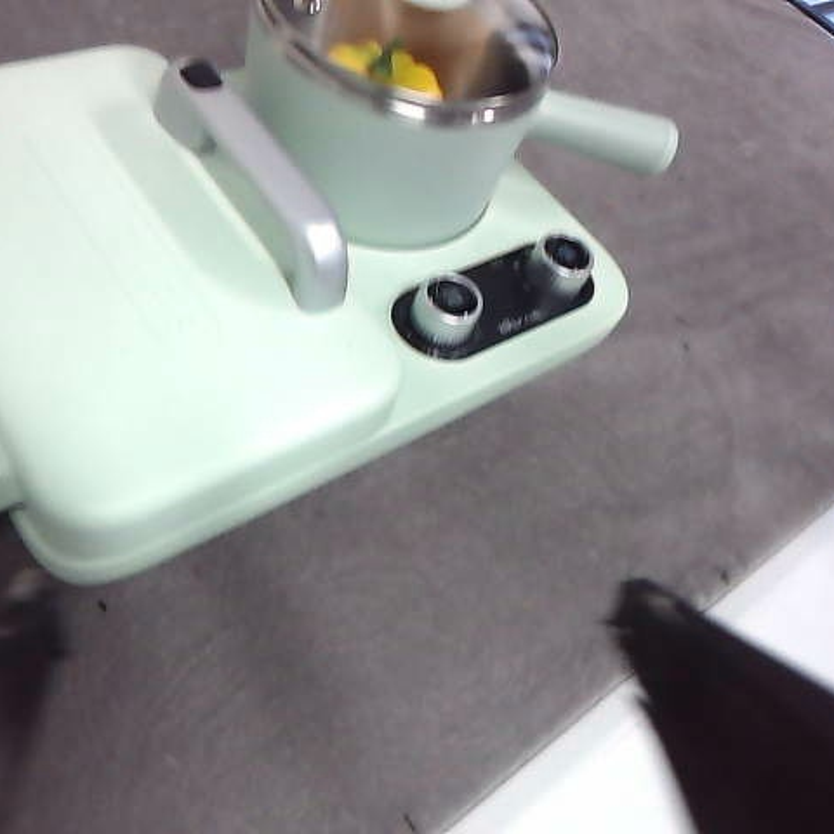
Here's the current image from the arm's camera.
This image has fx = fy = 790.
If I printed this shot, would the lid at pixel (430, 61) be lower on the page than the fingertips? no
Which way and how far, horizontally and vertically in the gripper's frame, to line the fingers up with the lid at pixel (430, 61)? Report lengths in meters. 0.047 right, 0.101 up
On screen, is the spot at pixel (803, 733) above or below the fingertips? below
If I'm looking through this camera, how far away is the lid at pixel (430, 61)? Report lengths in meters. 0.426
